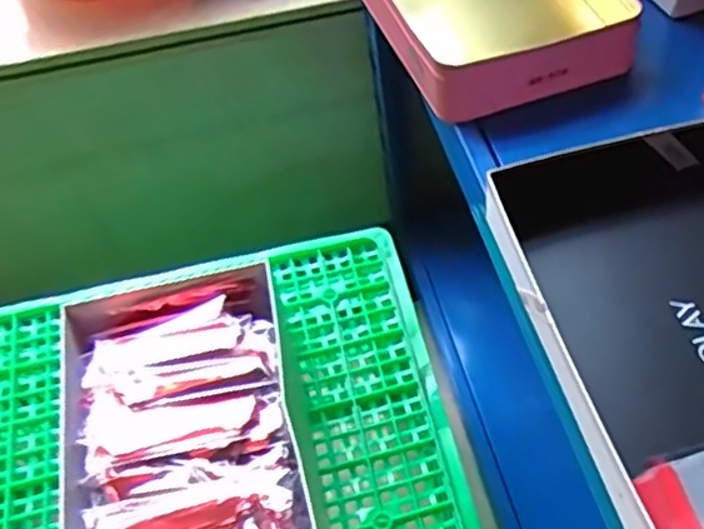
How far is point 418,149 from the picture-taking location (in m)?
1.25

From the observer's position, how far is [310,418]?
31.03 inches

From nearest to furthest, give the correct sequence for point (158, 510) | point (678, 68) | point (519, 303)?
point (519, 303), point (158, 510), point (678, 68)

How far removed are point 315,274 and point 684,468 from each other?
0.54m

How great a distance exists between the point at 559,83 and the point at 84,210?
86.7 centimetres

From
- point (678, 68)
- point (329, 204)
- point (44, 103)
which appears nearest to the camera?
point (678, 68)

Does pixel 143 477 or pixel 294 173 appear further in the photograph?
pixel 294 173

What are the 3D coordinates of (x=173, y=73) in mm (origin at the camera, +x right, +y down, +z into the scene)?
(-241, -261, 1134)

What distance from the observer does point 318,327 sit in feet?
2.82

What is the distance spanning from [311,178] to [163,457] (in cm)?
75.1

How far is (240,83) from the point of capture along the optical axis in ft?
3.85

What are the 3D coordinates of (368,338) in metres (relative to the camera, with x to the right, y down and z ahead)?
(0.020, 0.083, 0.834)

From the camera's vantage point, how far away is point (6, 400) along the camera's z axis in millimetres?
860

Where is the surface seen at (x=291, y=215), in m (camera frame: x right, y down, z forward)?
(-0.100, -0.082, 1.385)

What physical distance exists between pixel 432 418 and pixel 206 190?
688mm

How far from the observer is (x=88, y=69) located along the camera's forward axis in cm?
109.4

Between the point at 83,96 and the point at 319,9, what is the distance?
34.6 cm

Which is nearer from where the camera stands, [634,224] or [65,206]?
[634,224]

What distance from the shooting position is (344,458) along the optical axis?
0.75 meters

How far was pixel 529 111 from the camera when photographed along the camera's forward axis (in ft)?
2.19

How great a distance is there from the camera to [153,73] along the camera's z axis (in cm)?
112.6

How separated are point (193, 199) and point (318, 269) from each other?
0.47m

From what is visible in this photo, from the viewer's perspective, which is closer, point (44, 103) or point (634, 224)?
point (634, 224)
